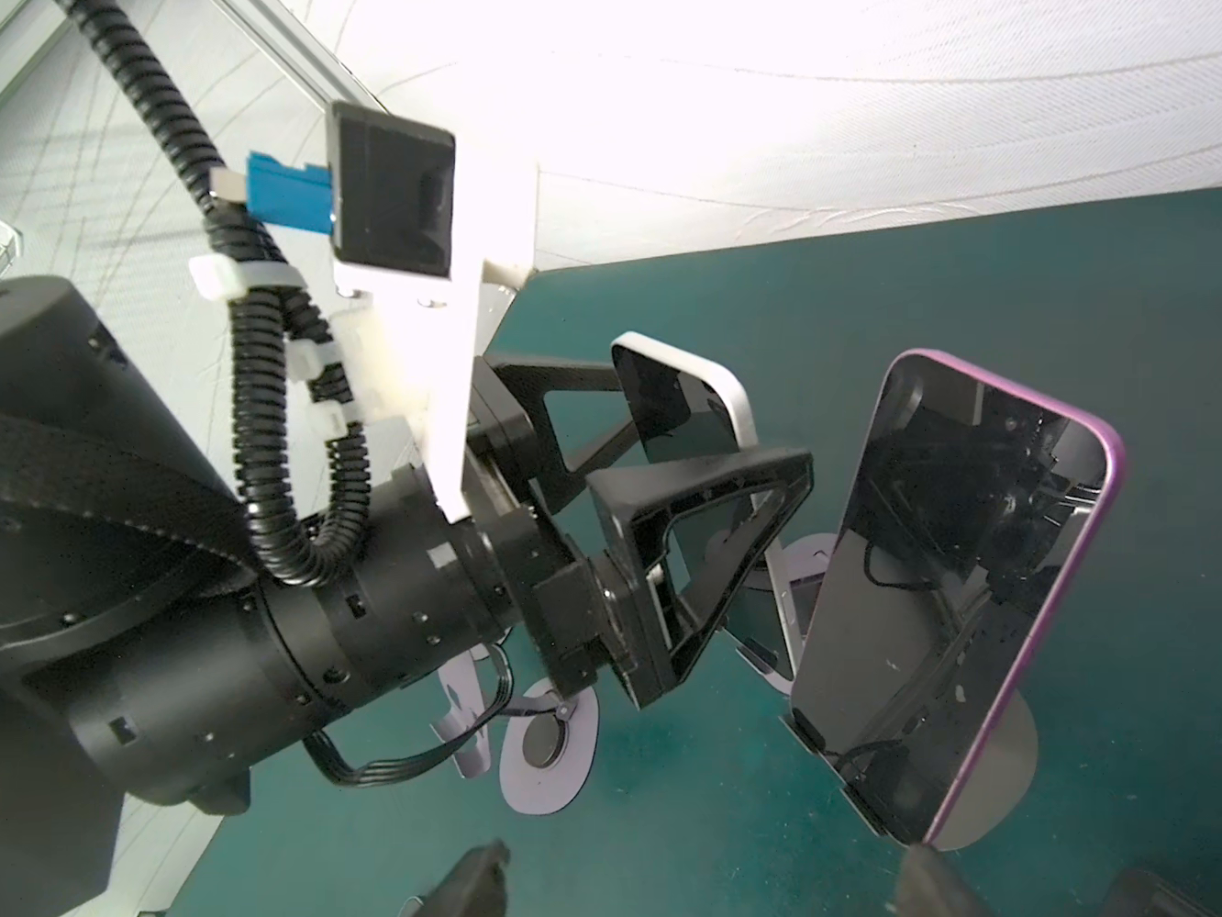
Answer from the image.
If a caption for this image read 'the purple-edged phone at column 959, row 589 is on the left, the white-edged phone at column 724, row 391 is on the right', would the caption contain an error?
A) yes B) no
A
Rejecting the object shown lower in the frame, which of the white-edged phone at column 724, row 391 or the purple-edged phone at column 959, row 589 would be chosen?
A) the white-edged phone B) the purple-edged phone
A
Between the claim that the purple-edged phone at column 959, row 589 is further left than the white-edged phone at column 724, row 391 and the claim that the white-edged phone at column 724, row 391 is further left than the purple-edged phone at column 959, row 589, which is mistaken, the first claim or the second claim?
A) the second claim B) the first claim
B
